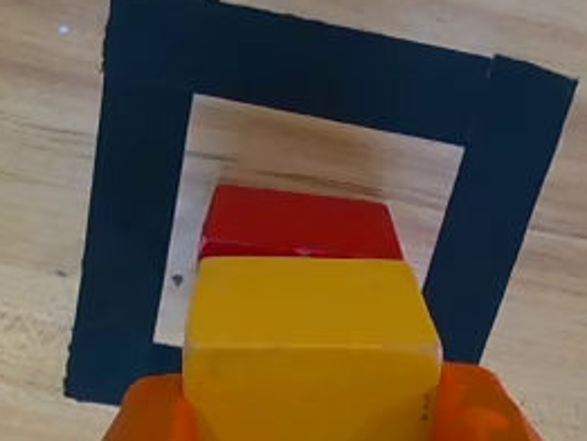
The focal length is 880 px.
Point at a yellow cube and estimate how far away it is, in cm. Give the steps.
Pixel: (309, 381)
Endpoints: (193, 408), (429, 412)
Size in pixels = √((429 - 193)² + (412 - 408)²) = 236 px
Real size ≈ 3.6 cm
Distance from the camera = focal length × real size / size in pixels = 880 × 3.6 / 236 = 13.4 cm
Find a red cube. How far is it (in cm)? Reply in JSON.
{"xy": [302, 221], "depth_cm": 18.6}
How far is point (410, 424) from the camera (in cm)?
13.6
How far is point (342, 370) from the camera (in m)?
0.132
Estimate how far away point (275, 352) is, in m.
0.131
